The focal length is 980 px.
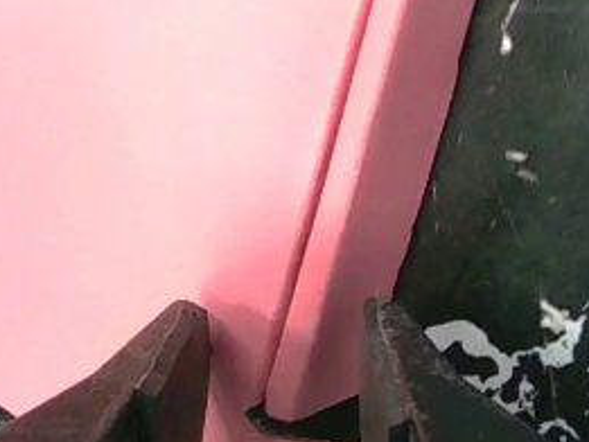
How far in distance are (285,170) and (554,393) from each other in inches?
2.16

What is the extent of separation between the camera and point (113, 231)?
0.166 meters

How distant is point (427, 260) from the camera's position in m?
0.164

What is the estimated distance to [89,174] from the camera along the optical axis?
0.169 meters

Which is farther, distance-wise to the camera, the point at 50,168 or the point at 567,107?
the point at 50,168

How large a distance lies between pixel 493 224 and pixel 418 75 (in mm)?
29

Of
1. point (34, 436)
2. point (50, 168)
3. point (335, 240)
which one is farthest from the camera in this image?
point (50, 168)

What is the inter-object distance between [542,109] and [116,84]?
0.230 ft

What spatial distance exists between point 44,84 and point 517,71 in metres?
0.083

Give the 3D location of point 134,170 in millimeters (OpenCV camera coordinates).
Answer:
(-26, -8, 163)

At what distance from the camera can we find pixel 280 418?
0.150 m

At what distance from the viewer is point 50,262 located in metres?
0.175

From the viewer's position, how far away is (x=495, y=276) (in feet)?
0.516

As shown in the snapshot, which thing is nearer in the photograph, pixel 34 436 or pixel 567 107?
pixel 34 436

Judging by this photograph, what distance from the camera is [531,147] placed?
0.152 meters

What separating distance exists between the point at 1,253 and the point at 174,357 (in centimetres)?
7.3

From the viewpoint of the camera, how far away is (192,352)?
0.450 feet

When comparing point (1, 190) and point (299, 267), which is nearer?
point (299, 267)

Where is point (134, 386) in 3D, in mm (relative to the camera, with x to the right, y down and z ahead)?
(-17, 18, 105)

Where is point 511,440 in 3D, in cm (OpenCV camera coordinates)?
(2.0, 2.0, 8.8)

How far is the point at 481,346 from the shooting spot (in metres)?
0.159

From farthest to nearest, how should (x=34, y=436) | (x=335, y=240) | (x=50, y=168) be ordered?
1. (x=50, y=168)
2. (x=335, y=240)
3. (x=34, y=436)

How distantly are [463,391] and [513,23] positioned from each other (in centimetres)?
7.2
